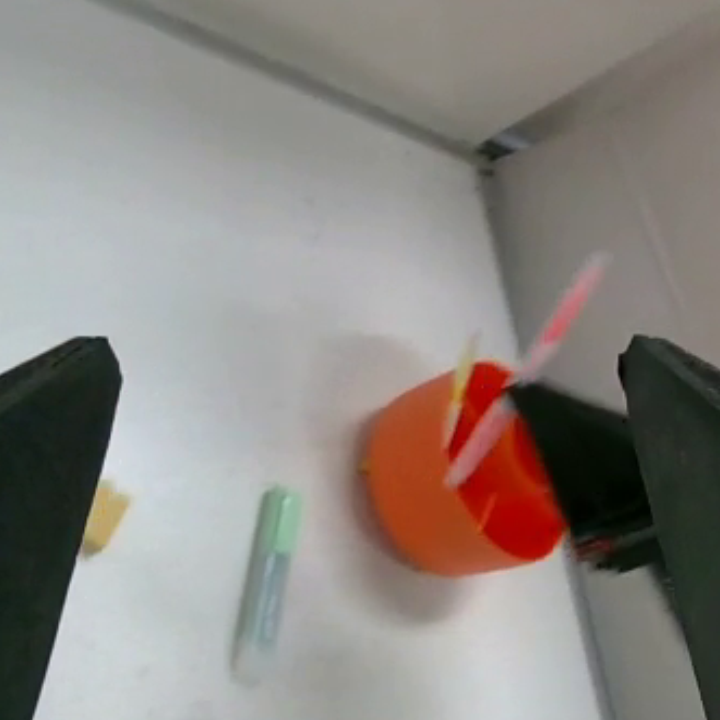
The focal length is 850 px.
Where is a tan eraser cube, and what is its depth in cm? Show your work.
Position in the image: (109, 510)
Endpoints: (97, 552), (115, 488)
Span in pixels = √((115 − 97)² + (552 − 488)²) = 66 px
Physical span ≈ 3.5 cm
Distance = focal length × physical span / span in pixels = 850 × 3.5 / 66 = 45.1 cm
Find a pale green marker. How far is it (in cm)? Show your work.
Position in the image: (278, 519)
Endpoints: (247, 681), (285, 489)
Span in pixels = √((285 − 247)² + (681 − 489)²) = 196 px
Physical span ≈ 11.6 cm
Distance = focal length × physical span / span in pixels = 850 × 11.6 / 196 = 50.3 cm
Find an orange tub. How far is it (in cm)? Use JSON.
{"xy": [408, 486], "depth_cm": 59.1}
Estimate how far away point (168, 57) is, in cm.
65.7
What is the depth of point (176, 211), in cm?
60.4
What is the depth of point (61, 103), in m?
0.567
